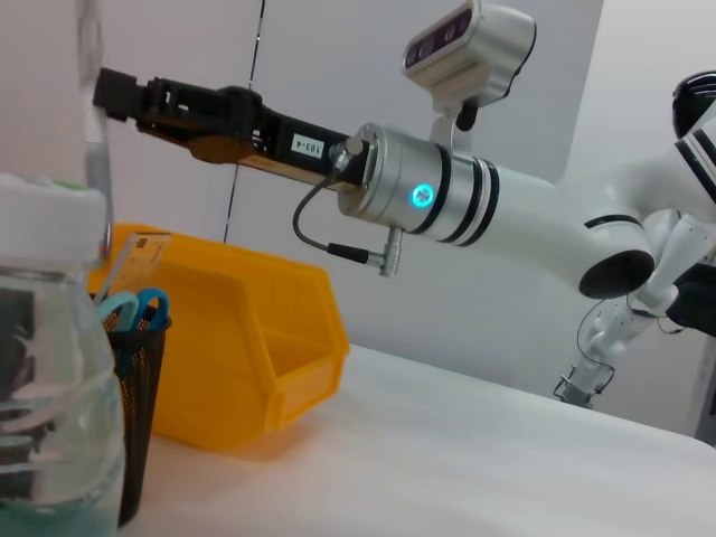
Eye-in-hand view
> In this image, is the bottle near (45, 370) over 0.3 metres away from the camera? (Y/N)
N
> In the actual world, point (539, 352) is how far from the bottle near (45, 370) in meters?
approx. 2.38 metres
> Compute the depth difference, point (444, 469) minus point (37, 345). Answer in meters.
approx. 0.34 metres
